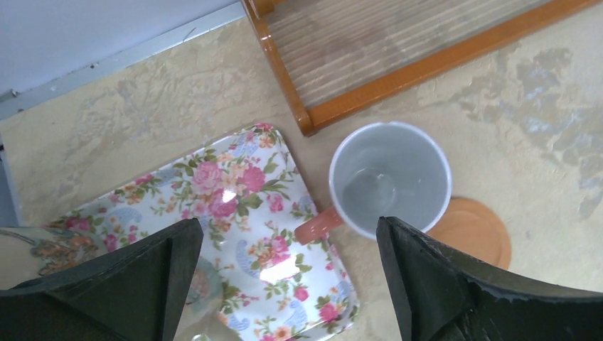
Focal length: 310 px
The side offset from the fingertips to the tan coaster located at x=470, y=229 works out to 16.3 centimetres right.
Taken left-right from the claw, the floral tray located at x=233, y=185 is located 6.6 centimetres left.
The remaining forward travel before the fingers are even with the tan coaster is 7.3 centimetres.
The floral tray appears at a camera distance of 31.2 centimetres.
